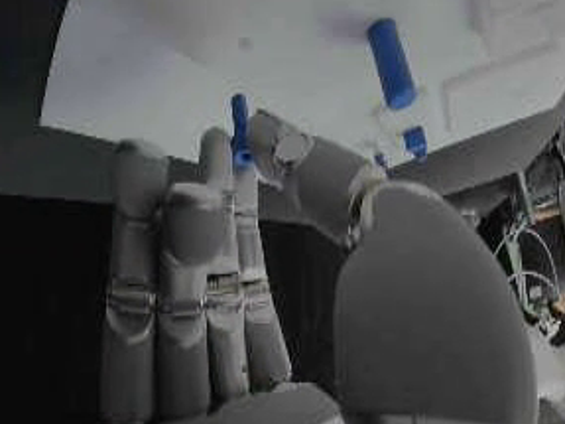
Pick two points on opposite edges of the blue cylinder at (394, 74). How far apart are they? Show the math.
Actual size ≈ 4.5 cm
Edges: (378, 20), (404, 107)
Apparent size = sqrt((404 - 378)^2 + (107 - 20)^2) = 91 px
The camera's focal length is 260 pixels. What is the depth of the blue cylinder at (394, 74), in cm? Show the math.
Depth = focal length * actual size / apparent size = 260 * 4.5 / 91 = 12.9 cm
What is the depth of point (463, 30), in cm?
13.6
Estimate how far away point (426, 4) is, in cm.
11.9
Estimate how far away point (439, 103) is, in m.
0.221
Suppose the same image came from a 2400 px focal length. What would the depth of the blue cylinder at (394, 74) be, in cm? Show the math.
Depth = focal length * actual size / apparent size = 2400 * 4.5 / 91 = 118.7 cm
